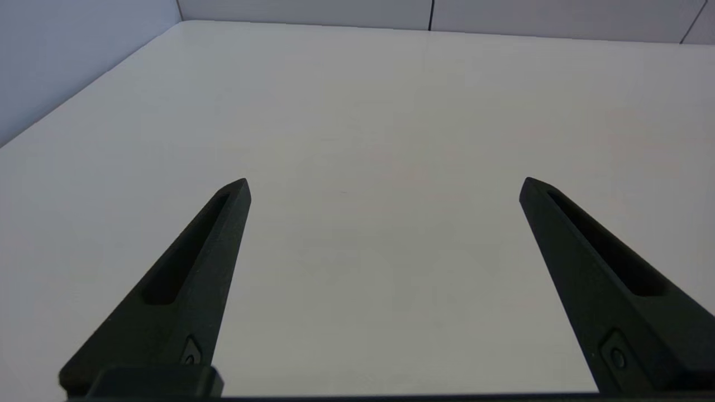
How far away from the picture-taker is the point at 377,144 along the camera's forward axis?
33.2 cm

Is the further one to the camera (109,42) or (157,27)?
(157,27)

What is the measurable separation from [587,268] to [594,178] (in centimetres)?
26.2

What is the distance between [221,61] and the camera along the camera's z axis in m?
0.47

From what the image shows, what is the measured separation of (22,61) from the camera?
345 mm

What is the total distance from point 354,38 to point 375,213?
383 mm

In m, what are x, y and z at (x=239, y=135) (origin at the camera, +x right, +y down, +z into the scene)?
(-0.115, -0.065, 0.335)

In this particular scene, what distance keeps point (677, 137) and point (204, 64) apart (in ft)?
1.77

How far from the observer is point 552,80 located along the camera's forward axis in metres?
0.45

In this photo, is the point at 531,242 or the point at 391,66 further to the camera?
the point at 391,66

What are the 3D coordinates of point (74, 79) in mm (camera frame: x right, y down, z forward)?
(-324, -143, 401)

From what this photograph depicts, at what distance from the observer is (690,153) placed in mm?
333

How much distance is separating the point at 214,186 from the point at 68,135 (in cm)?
17.1

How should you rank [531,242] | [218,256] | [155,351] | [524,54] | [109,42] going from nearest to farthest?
[155,351], [218,256], [531,242], [109,42], [524,54]

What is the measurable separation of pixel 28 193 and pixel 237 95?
20.6 centimetres

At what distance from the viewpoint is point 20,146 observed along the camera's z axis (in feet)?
1.03

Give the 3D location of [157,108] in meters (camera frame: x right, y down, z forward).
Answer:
(-0.214, -0.102, 0.372)

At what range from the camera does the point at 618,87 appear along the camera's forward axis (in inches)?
17.40

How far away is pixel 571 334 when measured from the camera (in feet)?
0.64

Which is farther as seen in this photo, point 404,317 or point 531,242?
point 531,242

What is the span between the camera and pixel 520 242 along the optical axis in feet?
0.80

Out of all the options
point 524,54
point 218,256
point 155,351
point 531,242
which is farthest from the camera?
point 524,54

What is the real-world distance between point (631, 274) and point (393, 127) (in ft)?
0.96
